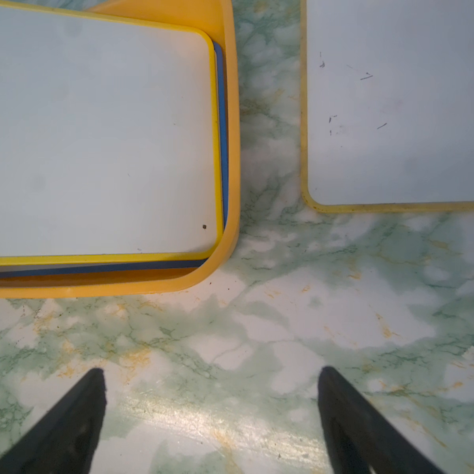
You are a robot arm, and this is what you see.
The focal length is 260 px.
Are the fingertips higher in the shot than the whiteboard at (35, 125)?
No.
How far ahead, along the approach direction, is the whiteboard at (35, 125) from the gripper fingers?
Roughly 5.3 inches.
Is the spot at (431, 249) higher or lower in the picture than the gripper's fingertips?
Higher.
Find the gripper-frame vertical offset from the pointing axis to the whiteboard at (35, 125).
Up by 2.7 inches.
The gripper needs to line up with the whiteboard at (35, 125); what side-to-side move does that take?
Left by 4.7 inches.
